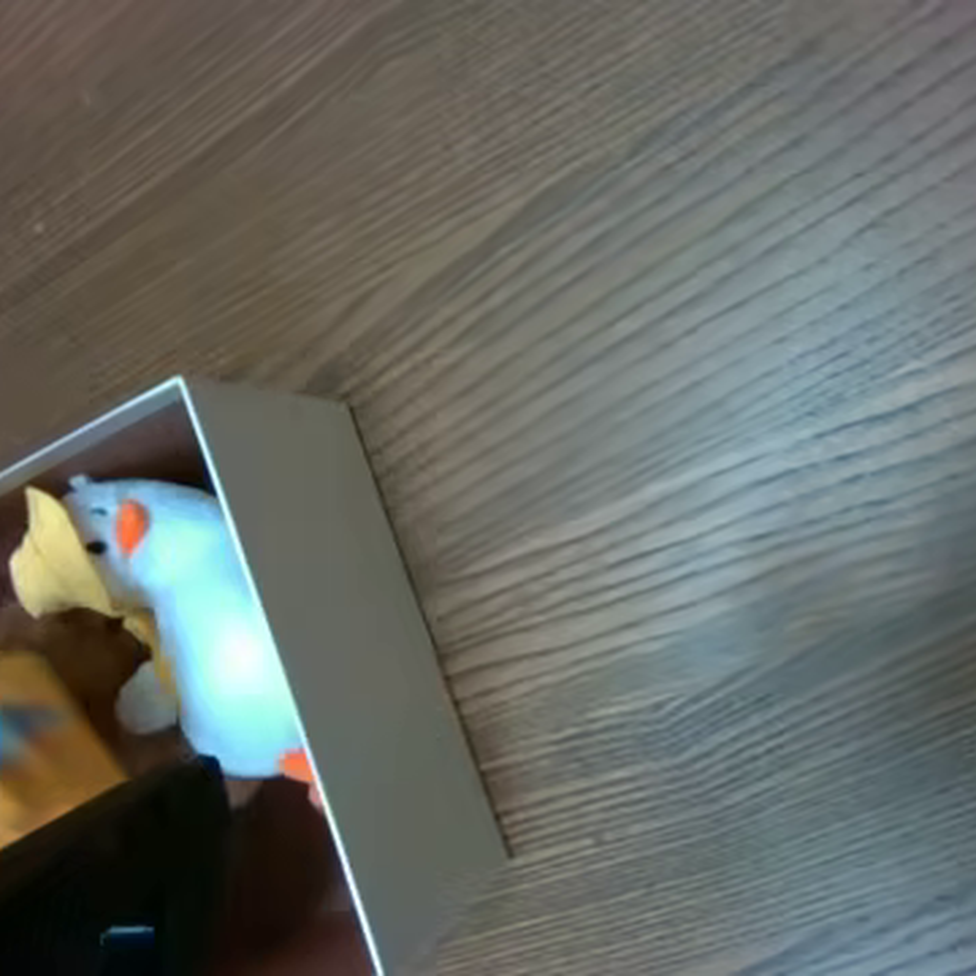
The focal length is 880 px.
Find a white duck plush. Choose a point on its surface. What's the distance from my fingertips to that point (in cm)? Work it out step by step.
Where the fingertips would meet: pixel (600, 807), depth: about 9.5 cm
White duck plush: pixel (155, 530), depth: about 30.9 cm
Forward = object depth - fingertip depth = 30.9 - 9.5 = 21.4 cm
Right of the fingertips: about -15.7 cm
Down from the fingertips: about -1.9 cm
Straight-line distance = sqrt(forward^2 + right^2 + down^2) = sqrt(21.4^2 + (-15.7)^2 + (-1.9)^2) = 26.6 cm
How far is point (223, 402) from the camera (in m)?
0.284
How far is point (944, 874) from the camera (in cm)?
29.0
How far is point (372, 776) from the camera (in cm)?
27.5
